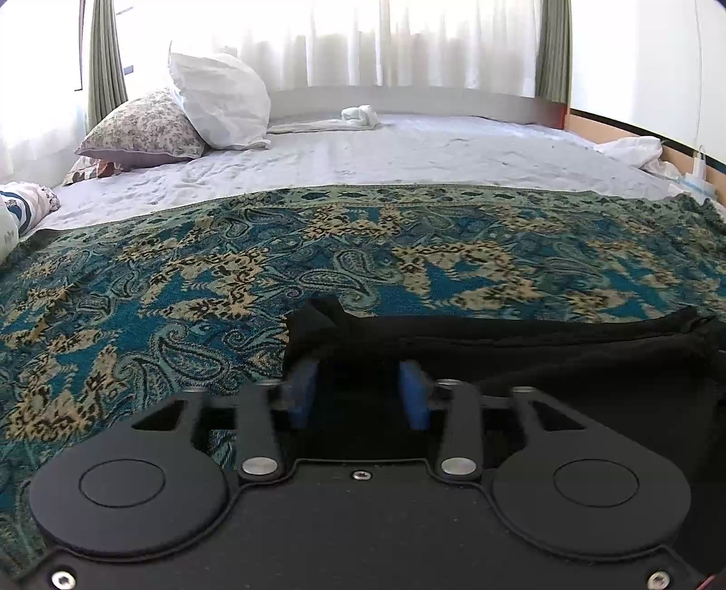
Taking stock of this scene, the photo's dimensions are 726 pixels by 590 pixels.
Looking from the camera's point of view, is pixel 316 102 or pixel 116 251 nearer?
pixel 116 251

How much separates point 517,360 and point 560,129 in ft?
5.851

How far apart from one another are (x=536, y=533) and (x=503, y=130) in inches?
53.19

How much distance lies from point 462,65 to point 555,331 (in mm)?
1619

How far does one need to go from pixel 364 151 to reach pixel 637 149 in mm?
928

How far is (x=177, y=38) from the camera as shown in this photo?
1078mm

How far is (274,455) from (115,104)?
5.723 ft

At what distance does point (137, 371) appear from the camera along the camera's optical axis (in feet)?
0.611

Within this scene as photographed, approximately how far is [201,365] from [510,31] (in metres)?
1.881

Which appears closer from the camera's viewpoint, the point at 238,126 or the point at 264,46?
the point at 238,126

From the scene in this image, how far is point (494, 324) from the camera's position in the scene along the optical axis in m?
0.205

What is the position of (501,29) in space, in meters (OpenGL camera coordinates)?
(0.698, 1.272, -1.218)

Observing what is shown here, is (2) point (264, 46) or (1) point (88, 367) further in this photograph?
(2) point (264, 46)

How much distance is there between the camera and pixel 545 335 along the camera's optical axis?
0.188m

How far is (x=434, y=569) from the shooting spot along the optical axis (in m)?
0.035

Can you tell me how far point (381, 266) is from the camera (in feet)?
0.965

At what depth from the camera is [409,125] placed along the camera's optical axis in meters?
1.114

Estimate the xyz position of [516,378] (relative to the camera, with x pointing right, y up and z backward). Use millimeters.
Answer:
(80, -48, -158)

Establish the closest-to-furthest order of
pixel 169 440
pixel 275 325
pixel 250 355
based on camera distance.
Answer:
pixel 169 440 < pixel 250 355 < pixel 275 325

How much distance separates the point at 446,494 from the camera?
52 mm

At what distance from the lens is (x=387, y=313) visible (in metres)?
0.239

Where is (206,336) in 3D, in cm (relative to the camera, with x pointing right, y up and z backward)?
(-10.8, -3.5, -21.9)

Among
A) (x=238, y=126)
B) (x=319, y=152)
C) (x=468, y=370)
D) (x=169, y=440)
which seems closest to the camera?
(x=169, y=440)
